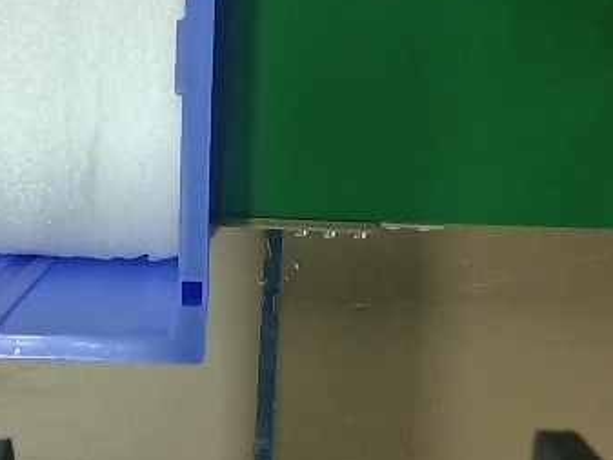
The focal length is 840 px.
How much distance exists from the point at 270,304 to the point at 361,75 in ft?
0.500

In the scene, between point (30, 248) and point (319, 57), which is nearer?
point (319, 57)

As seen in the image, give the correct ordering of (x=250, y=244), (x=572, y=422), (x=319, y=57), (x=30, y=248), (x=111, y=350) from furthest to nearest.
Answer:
(x=572, y=422) > (x=250, y=244) > (x=30, y=248) > (x=319, y=57) > (x=111, y=350)

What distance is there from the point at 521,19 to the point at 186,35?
17.1 centimetres

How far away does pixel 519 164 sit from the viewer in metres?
0.418

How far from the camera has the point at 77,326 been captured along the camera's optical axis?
0.352 meters

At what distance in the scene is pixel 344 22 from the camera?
398mm

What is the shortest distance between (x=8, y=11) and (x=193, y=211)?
0.545ft

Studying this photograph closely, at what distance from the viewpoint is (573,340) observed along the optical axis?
0.512m

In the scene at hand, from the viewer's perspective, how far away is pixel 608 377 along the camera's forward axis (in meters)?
0.518

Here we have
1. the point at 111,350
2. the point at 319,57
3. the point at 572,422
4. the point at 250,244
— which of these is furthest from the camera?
the point at 572,422

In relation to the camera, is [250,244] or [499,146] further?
[250,244]

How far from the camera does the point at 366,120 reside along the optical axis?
40.7cm

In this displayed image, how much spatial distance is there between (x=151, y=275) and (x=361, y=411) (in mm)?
155

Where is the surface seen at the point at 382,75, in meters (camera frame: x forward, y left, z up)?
(0.404, -0.036, 0.074)

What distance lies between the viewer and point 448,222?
1.368 ft

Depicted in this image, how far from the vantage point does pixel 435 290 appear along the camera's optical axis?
0.498 m

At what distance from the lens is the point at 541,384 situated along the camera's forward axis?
514 mm

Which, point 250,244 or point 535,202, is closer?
point 535,202

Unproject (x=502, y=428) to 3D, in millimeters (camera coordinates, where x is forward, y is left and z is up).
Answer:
(517, -112, -113)

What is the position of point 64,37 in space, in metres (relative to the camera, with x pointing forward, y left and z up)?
(0.417, 0.124, 0.099)

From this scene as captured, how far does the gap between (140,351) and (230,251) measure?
146mm

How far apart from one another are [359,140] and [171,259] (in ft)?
0.402
